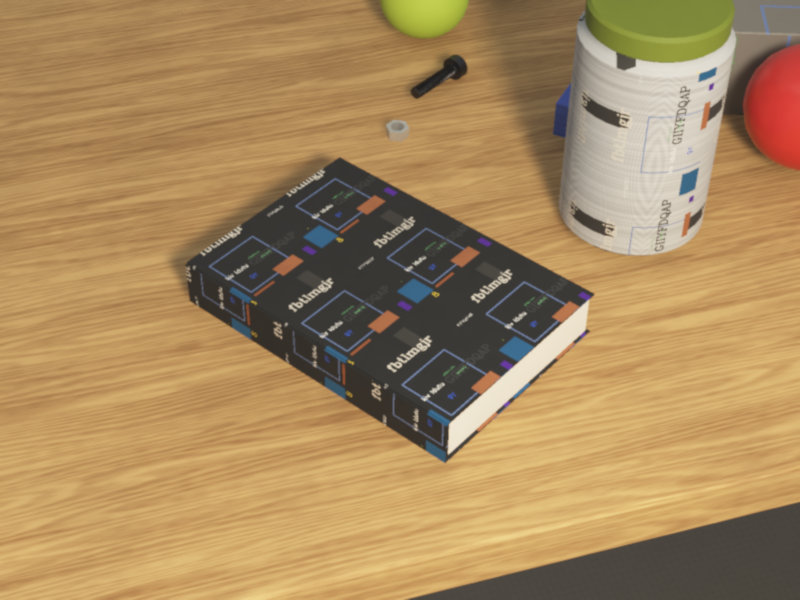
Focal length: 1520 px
Input: Is the book located at <391, 304> in excess of 50 centimeters from the lens? Answer in JSON.
Output: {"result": true}
Input: Give an estimate of the distance between the nut located at <397, 130> and the bolt located at <448, 71>. Measure in centimeters. Answer in JSON.
Output: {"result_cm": 6.1}
Input: Estimate depth: the bolt located at <448, 71>. Measure in centimeters. Answer in JSON.
Output: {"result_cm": 97.6}
Input: What distance is the nut located at <397, 130> from the camera at (centimeters)? Answer in JSON.
Output: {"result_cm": 94.5}
Input: Compute the depth of the spot at <636, 66> in camera coordinates. Measure in centimeters. Answer in JSON.
Output: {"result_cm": 77.3}
Input: Tell me the distance from the viewpoint to the spot at <270, 287>. Measure in centimeters. Answer in JSON.
Output: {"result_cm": 79.7}
Input: Could you check if the spot at <463, 328> is closer to the camera than 200 centimeters? Answer in JSON.
Output: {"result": true}
Input: Guess how far the jar located at <644, 121> is from the lens. Measure in centimeters. Answer in JSON.
Output: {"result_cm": 79.0}
